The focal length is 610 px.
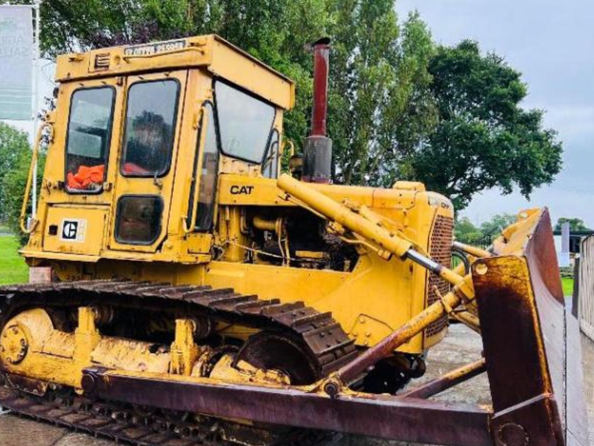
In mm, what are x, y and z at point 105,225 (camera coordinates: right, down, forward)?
(-1592, 20, 5068)

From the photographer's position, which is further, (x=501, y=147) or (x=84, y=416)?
(x=501, y=147)

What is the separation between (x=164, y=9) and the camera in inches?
572

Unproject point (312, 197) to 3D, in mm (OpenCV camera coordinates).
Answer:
(107, -176, 4289)

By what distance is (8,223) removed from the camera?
2126 cm

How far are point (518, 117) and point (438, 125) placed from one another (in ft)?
15.8

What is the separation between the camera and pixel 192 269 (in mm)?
4904

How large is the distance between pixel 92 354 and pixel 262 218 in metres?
1.72

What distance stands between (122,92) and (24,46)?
1040 cm

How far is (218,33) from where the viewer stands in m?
15.8

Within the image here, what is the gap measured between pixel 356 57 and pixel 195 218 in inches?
807

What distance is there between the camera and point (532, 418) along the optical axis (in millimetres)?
2904

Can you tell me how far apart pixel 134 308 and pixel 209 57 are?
79.5 inches

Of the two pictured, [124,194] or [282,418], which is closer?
[282,418]

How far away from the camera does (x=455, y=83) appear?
29234mm

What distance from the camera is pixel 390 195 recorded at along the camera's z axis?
4320 millimetres

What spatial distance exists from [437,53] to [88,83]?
26044mm

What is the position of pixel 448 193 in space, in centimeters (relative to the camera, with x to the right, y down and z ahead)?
(726, -139, 2941)

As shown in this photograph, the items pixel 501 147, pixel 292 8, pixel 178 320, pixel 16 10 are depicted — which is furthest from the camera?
pixel 501 147

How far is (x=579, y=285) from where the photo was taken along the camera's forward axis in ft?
36.6

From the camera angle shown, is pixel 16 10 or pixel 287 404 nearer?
pixel 287 404

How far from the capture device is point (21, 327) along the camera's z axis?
5161 mm

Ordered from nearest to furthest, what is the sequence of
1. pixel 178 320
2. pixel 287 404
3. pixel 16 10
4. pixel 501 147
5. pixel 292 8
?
pixel 287 404
pixel 178 320
pixel 16 10
pixel 292 8
pixel 501 147
